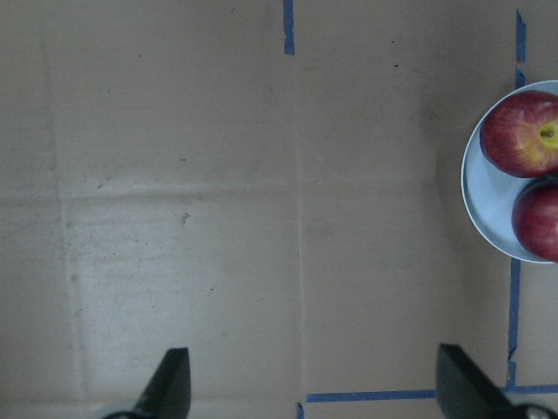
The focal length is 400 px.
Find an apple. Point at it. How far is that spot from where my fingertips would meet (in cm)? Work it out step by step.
Where the fingertips would meet: at (311, 358), depth ≈ 16.0 cm
Apple: at (520, 128), depth ≈ 35.3 cm
Ahead = object depth − fingertip depth = 35.3 − 16.0 = 19.3 cm
Right of the fingertips ≈ 19.6 cm
Down from the fingertips ≈ -12.9 cm
Total distance = √(ahead² + right² + down²) = √(19.3² + 19.6² + (-12.9)²) = 30.4 cm
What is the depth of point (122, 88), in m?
0.415
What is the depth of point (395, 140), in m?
0.421
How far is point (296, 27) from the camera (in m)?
0.409
